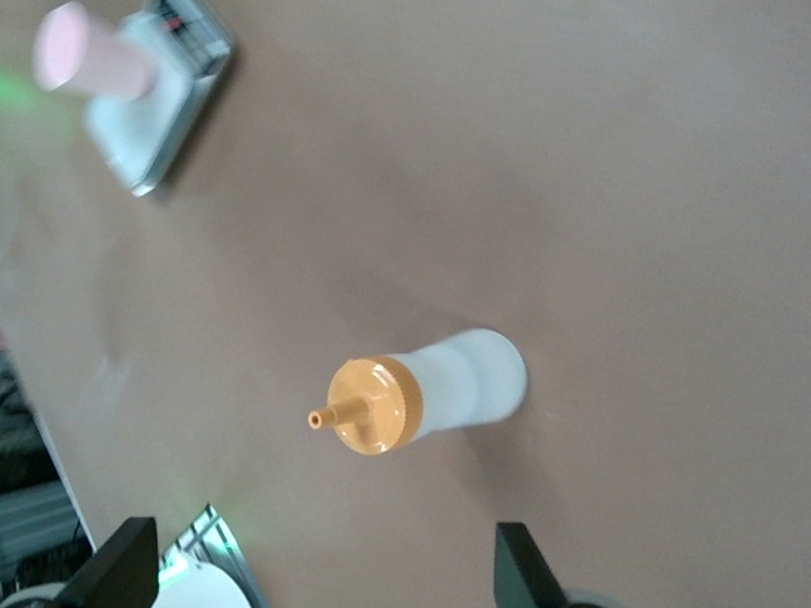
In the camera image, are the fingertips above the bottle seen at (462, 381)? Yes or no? No.
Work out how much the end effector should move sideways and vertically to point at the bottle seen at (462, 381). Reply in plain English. Correction is 71 mm right and 1 mm up.
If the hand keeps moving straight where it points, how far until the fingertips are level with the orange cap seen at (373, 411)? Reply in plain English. Close to 144 mm.
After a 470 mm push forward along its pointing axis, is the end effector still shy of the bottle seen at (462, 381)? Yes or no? No.
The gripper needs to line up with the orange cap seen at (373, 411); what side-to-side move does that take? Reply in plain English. For the orange cap seen at (373, 411): 15 mm right.
